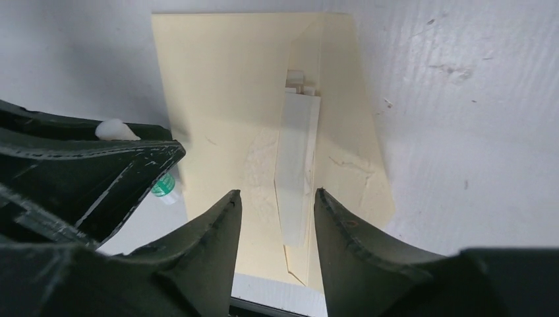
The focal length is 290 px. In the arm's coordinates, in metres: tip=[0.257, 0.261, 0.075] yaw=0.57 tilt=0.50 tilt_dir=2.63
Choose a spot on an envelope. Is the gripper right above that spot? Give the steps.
Envelope: at (227, 54)
Spot straight below the gripper: (299, 151)
Offset right in the image ≈ -0.047 m
Offset up in the image ≈ 0.064 m
Image right, in the arm's axes = (cos(yaw), sin(yaw)) = (cos(0.57), sin(0.57)) = (0.842, 0.540)
Image up, in the arm's axes = (-sin(yaw), cos(yaw)) = (-0.540, 0.842)
Move = offset right × image right + offset up × image up = -0.047 × (0.842, 0.540) + 0.064 × (-0.540, 0.842) = (-0.074, 0.029) m
Target = tip + move = (0.257, 0.261) + (-0.074, 0.029) = (0.183, 0.290) m
Distance to move = √((-0.074)² + 0.029²) = 0.079 m
Lined up (within 0.02 m)? 0.079 ≥ 0.02, so no
